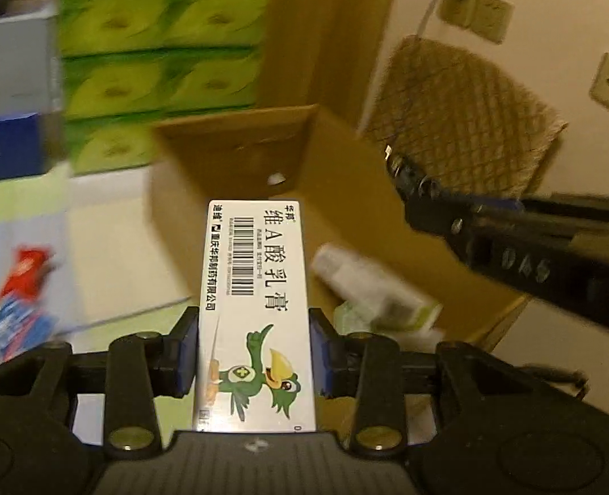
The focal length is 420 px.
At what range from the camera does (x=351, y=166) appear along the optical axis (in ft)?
1.563

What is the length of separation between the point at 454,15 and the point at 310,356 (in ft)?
2.895

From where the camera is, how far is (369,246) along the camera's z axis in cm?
48.6

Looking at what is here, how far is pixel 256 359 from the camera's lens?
132mm

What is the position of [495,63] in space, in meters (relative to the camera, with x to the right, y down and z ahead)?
(0.396, -0.357, 0.734)

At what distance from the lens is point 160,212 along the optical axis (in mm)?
405

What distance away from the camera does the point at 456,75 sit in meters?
0.764

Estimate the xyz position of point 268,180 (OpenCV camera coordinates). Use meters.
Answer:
(-0.045, -0.085, 0.530)

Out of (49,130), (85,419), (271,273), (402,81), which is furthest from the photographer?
(402,81)

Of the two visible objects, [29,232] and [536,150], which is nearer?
[29,232]

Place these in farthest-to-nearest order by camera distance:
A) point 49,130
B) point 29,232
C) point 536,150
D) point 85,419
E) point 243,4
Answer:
point 536,150 → point 49,130 → point 243,4 → point 29,232 → point 85,419

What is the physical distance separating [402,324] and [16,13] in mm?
526

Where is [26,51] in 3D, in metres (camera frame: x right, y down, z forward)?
(-0.311, -0.220, 0.366)

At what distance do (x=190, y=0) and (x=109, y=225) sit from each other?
0.935ft

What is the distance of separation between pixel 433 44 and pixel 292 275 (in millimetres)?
815

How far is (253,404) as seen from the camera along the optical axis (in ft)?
0.402

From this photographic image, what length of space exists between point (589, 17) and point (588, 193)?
0.321 meters

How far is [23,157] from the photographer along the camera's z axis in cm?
44.7

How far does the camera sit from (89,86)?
1.410ft

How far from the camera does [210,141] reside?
0.436 metres

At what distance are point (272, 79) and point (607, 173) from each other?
0.698 meters

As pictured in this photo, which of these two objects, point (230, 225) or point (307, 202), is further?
point (307, 202)

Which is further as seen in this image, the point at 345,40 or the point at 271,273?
the point at 345,40
